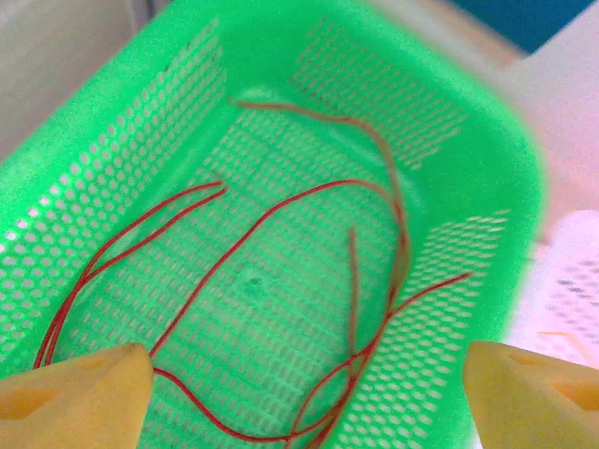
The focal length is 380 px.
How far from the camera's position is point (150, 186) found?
0.269m

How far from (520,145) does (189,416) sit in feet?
0.947

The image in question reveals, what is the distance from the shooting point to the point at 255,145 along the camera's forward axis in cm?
30.6

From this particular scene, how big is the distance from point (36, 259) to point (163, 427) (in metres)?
0.131

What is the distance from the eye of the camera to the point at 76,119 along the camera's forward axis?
0.607 ft

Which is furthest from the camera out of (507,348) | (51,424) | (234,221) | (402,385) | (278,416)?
(234,221)

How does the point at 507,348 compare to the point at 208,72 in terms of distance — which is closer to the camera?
the point at 507,348

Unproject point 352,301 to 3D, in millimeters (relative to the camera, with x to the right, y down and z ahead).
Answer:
(41, 60, 292)

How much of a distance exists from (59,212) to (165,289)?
0.088 meters

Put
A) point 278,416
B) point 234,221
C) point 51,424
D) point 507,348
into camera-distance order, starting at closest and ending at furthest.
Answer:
point 51,424
point 507,348
point 278,416
point 234,221

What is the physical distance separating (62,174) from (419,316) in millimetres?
234

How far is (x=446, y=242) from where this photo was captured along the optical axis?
288 millimetres

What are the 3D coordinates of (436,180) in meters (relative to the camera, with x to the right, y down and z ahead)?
(0.114, -0.037, 0.312)

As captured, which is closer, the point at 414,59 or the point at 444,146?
the point at 414,59

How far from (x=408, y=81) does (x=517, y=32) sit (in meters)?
0.070

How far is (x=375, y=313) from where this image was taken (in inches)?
11.54

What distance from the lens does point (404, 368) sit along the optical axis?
9.57 inches

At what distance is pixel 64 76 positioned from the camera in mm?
294

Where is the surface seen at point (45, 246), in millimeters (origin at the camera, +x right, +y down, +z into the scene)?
(-139, 12, 204)

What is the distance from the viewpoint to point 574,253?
0.266 meters

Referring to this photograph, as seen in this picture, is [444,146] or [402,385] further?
[444,146]

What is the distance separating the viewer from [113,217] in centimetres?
24.9

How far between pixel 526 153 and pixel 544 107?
0.039 meters
